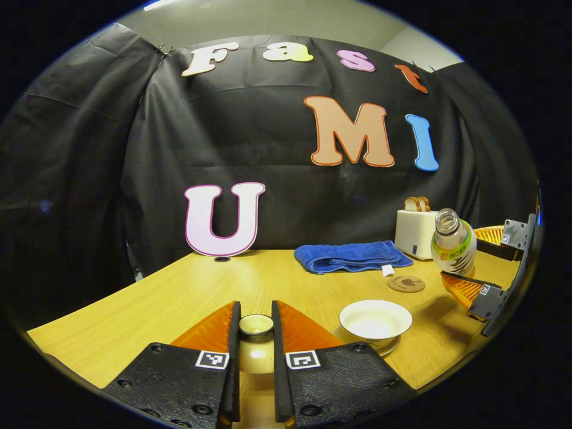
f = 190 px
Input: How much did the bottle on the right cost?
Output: The photo can't tell me what the bottle cost.
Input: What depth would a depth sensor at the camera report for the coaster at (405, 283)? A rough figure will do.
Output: Roughly 324 mm
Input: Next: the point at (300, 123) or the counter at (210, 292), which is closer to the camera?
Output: The counter at (210, 292)
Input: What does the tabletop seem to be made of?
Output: Wood or a wood-look laminate
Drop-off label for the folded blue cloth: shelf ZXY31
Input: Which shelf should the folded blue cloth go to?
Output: Shelf ZXY31
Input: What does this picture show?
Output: A robot gripper's view of a table holding several household items, with large colourful letters in front of a black curtain.
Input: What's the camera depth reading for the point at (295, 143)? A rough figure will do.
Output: Roughly 659 mm
